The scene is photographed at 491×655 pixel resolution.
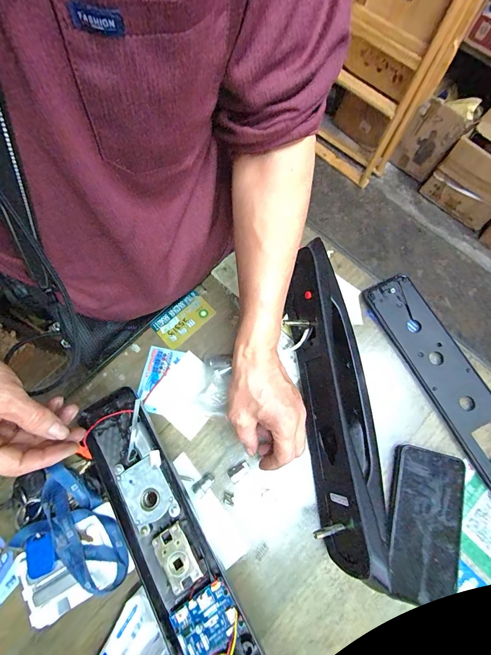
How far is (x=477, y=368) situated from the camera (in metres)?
0.435

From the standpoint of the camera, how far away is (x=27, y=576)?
0.344 meters

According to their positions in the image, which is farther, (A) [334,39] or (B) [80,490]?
(B) [80,490]

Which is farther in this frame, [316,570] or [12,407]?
[316,570]

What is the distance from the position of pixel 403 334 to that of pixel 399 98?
1361 millimetres

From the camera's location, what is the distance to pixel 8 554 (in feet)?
1.229

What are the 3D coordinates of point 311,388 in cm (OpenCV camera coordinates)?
(8.3, 7.6, 38.9)

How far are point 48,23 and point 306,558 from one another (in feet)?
1.639

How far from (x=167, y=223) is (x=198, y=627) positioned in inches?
15.37

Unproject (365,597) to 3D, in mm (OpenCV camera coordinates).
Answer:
(140, 317, 362)

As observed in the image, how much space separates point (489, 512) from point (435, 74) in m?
1.488

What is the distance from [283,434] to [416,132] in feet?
5.406

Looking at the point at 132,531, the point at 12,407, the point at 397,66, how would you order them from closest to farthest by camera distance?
the point at 12,407
the point at 132,531
the point at 397,66

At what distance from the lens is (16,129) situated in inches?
7.00

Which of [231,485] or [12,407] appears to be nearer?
[12,407]

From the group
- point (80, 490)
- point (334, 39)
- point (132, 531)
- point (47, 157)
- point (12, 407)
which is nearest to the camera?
point (47, 157)

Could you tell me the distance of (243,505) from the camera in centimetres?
38.3

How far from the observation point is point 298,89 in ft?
0.750

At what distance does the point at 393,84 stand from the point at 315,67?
146.3 centimetres

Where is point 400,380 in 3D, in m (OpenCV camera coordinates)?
(0.215, 0.073, 0.428)

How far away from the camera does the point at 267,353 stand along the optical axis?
325 millimetres

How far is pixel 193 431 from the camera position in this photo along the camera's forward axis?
412 millimetres

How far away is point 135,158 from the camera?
20.6 centimetres
